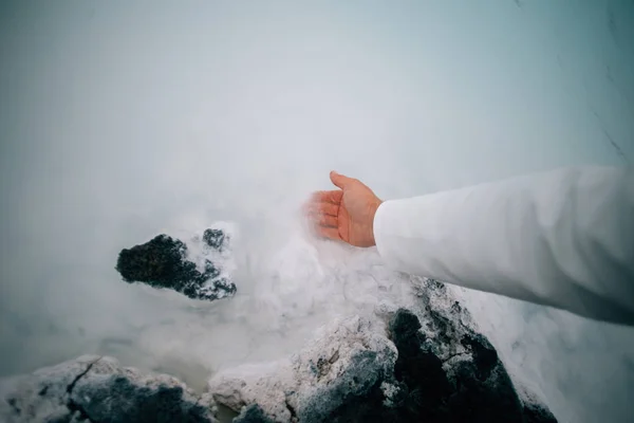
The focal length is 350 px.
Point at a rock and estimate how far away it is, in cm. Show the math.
Location: (176, 267)
Edge pixels: (118, 258), (235, 284)
Span in the image = sqrt((235 - 118)^2 + (284 - 258)^2) = 120 px
Physical span: about 25.0 cm
Distance = focal length * physical span / span in the image = 350 * 25.0 / 120 = 72.9 cm
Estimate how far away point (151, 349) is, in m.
0.693
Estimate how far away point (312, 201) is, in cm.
92.6
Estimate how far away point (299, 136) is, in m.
1.046
